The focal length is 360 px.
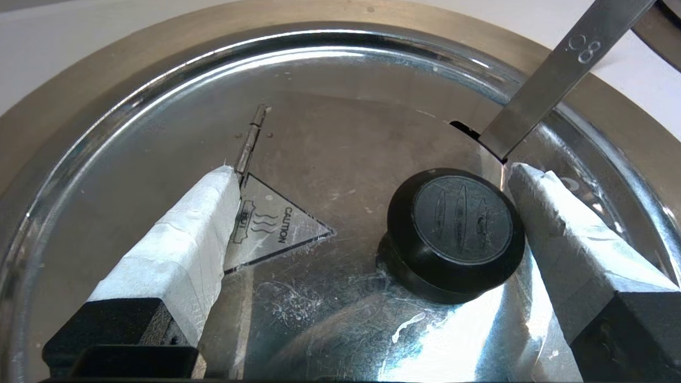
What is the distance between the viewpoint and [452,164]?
16.3 cm

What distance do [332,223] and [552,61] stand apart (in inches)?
4.32

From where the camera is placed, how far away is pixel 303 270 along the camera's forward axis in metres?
0.132

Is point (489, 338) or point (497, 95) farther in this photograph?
point (497, 95)

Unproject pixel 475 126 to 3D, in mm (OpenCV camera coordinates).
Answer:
(66, -32, 177)

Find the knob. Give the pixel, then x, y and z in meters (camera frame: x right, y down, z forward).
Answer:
(457,228), at (0.038, 0.012, 0.116)

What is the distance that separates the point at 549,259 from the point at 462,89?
0.114 metres

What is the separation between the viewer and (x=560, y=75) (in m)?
0.143

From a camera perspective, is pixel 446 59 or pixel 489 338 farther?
pixel 446 59

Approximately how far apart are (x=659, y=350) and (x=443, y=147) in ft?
0.381

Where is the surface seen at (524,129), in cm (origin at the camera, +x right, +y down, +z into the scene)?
(8.2, -2.7, 15.8)

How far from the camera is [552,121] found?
176 mm

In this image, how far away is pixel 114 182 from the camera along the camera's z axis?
14.8 centimetres

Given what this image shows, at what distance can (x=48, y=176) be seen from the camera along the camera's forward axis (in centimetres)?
13.9

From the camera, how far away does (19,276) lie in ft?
0.403

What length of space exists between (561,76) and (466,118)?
0.045 meters

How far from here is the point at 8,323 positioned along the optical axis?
115mm
